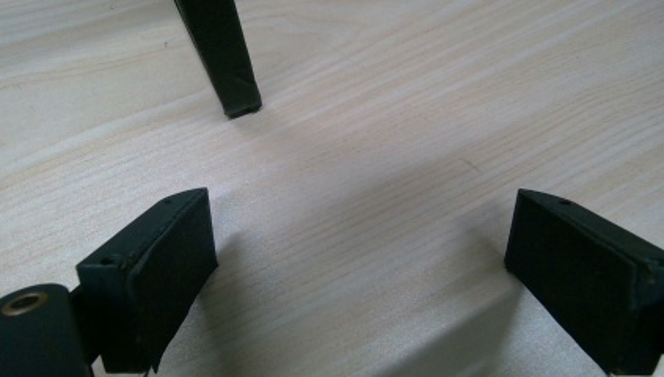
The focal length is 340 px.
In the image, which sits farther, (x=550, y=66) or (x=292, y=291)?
(x=550, y=66)

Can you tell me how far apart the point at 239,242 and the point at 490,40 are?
0.600 ft

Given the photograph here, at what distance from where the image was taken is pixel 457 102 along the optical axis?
0.18 m

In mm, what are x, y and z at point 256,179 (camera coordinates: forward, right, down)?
(151, -34, -4)

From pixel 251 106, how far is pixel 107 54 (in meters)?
0.10

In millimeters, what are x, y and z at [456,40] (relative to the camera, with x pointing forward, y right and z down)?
(200, 73, -87)

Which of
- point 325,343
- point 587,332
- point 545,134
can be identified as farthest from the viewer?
point 545,134

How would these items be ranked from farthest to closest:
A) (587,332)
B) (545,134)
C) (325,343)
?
1. (545,134)
2. (325,343)
3. (587,332)

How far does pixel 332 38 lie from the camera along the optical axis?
0.646 feet

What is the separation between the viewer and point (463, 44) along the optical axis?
19.8 cm

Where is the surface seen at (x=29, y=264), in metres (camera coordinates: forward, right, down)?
(0.133, -0.121, 0.030)

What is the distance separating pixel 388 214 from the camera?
146 mm

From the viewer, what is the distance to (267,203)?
14.8 cm

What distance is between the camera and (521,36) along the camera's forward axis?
203mm

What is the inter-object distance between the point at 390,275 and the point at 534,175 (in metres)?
0.09

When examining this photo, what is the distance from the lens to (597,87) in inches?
7.28

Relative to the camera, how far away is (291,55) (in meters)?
0.19

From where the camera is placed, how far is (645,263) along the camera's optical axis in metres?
0.06

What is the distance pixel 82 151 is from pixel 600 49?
287 mm

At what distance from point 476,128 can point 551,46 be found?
8.5cm

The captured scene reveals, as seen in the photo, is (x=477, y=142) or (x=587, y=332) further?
(x=477, y=142)

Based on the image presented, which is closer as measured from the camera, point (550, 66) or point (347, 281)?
point (347, 281)

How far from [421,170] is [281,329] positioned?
0.09 metres
